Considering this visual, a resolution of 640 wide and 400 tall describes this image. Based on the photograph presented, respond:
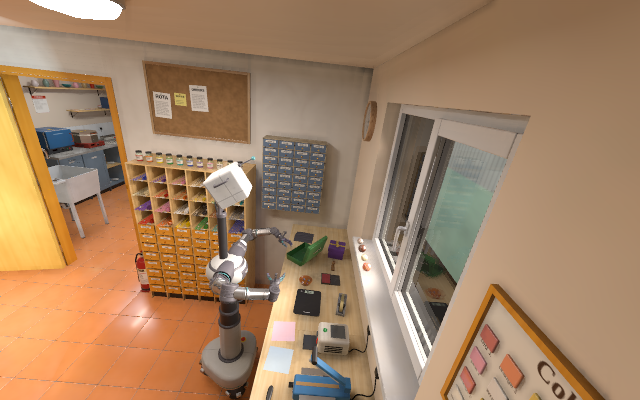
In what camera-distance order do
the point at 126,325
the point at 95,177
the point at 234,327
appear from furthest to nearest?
1. the point at 95,177
2. the point at 126,325
3. the point at 234,327

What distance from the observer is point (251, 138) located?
2323mm

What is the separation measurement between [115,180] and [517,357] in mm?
6525

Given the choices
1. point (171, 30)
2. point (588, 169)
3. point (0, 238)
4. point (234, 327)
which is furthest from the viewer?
point (0, 238)

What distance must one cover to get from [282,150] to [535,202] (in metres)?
1.944

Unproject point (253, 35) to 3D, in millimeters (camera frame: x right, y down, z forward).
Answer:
(-353, -874, 1321)

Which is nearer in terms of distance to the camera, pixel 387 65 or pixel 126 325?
pixel 387 65

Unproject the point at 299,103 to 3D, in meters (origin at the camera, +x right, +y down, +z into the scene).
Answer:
(-0.181, -0.853, 2.199)

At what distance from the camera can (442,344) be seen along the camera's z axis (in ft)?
2.197

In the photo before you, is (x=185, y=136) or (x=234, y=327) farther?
(x=185, y=136)

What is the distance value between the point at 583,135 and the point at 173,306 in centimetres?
312.9

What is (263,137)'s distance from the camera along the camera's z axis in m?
2.171

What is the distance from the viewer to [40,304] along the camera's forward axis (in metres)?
2.415

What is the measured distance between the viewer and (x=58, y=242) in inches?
110.44

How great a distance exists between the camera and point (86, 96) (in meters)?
4.741

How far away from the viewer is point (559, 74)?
41.4cm

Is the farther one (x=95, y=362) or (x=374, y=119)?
(x=95, y=362)

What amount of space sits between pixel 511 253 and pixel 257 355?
90.83 inches

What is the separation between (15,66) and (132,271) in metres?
2.186

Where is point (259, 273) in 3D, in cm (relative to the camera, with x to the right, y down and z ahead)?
(-71.1, 86.4, 292.3)

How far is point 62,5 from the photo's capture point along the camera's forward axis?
81.4cm

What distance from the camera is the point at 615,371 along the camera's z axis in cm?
30.1

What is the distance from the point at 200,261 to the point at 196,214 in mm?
507
